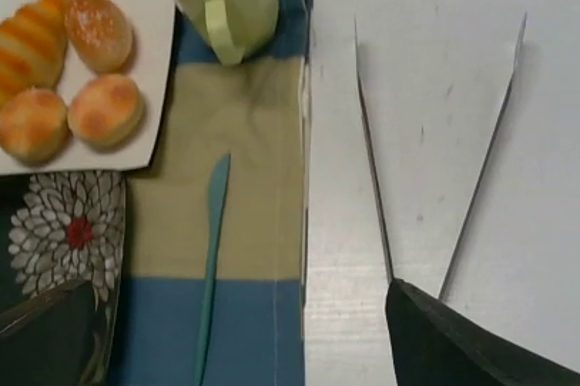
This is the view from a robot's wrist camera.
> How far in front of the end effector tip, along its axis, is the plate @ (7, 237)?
22.5 cm
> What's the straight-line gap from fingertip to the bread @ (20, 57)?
44.5 cm
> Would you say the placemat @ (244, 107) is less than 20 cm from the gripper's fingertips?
nope
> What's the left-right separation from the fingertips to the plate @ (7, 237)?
left: 22.2 cm
